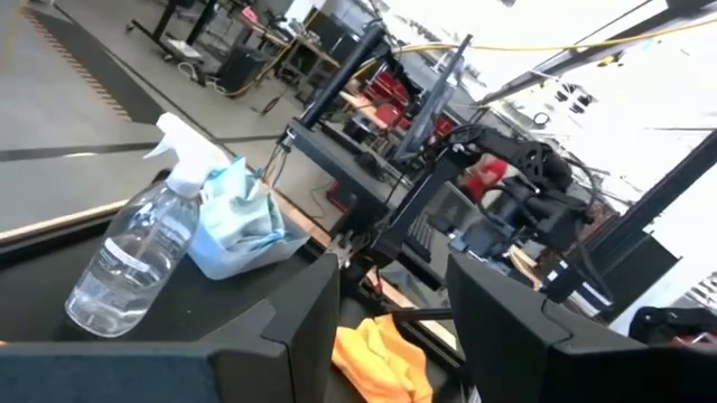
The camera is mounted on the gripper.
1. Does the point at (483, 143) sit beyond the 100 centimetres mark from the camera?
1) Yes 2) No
2) No
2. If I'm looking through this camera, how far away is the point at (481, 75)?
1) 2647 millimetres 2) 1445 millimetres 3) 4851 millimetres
3) 4851 millimetres
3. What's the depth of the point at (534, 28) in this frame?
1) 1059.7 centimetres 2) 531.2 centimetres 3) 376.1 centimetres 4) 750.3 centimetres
3) 376.1 centimetres
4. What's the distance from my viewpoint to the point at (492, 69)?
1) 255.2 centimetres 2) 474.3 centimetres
2) 474.3 centimetres
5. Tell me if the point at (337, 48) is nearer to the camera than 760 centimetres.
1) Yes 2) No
1) Yes
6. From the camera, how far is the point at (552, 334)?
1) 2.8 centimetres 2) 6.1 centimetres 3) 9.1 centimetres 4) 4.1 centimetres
2) 6.1 centimetres
